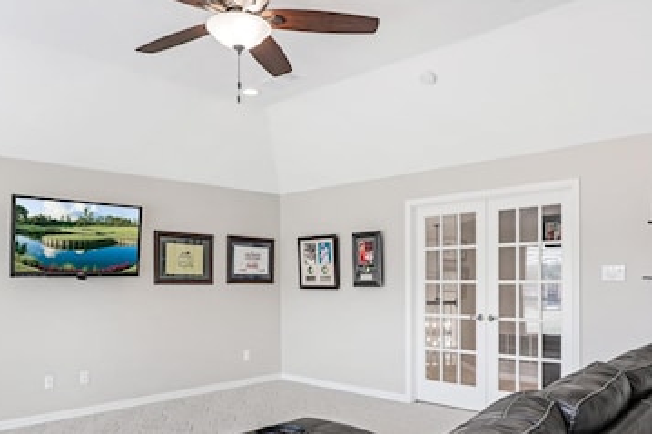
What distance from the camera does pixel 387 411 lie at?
4.94m

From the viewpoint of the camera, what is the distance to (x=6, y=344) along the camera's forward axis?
4.49m

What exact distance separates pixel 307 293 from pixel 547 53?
3644 mm

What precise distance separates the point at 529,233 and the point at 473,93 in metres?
1.30

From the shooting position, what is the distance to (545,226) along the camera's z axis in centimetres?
460

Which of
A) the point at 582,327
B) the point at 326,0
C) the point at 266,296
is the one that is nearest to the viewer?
the point at 326,0

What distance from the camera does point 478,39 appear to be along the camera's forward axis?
4.09 m

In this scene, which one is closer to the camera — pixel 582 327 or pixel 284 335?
pixel 582 327

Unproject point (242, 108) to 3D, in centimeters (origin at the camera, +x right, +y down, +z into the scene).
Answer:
(-84, -107, 563)

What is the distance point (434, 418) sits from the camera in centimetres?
465

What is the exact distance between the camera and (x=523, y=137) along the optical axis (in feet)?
15.3

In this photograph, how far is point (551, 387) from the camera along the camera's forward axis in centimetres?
168

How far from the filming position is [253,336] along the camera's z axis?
6.28m

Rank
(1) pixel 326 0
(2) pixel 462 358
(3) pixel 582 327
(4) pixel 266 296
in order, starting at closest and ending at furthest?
(1) pixel 326 0 → (3) pixel 582 327 → (2) pixel 462 358 → (4) pixel 266 296

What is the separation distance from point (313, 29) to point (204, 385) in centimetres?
413

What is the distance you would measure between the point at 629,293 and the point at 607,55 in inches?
68.9

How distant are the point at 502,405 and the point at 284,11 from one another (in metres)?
2.20

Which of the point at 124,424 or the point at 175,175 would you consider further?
the point at 175,175

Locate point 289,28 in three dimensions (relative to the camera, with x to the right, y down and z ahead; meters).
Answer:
(-0.19, -1.00, 3.05)

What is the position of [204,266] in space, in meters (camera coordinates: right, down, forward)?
(-1.34, 0.57, 5.91)

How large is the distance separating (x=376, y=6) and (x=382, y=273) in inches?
111

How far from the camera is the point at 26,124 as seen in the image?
4.59 metres

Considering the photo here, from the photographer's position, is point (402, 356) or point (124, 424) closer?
point (124, 424)
